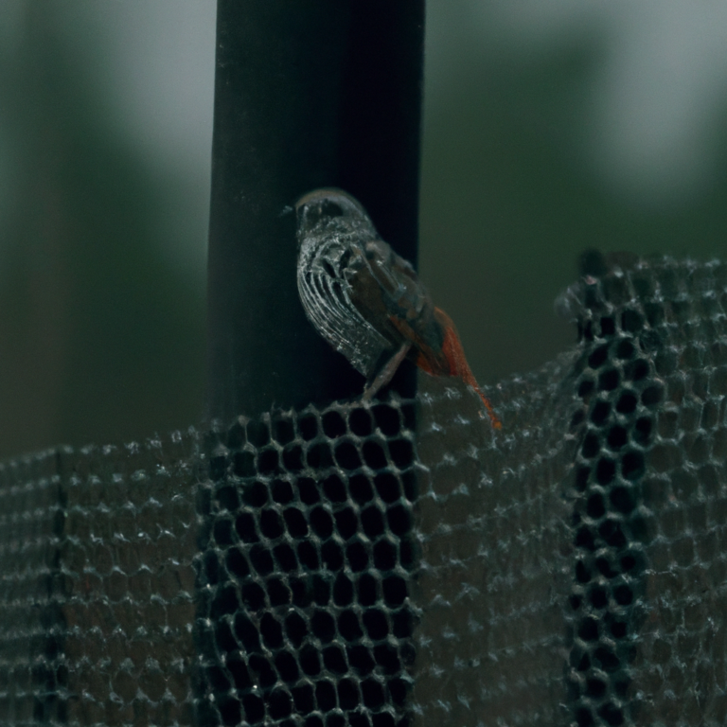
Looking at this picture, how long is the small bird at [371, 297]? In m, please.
~0.132 m.
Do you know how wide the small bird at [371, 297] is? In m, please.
~0.049 m.
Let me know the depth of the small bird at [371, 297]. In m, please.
~0.609 m.
